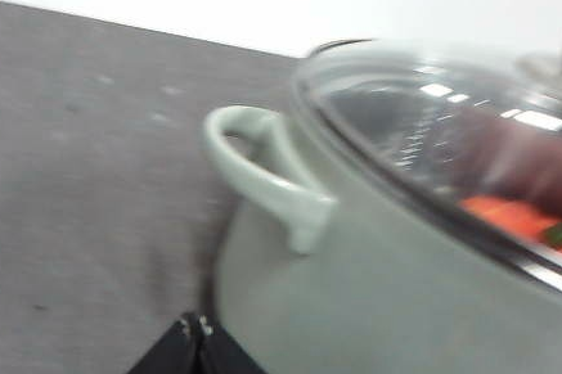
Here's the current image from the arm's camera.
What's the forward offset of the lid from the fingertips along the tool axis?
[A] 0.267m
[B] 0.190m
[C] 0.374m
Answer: B
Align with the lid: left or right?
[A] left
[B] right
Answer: B
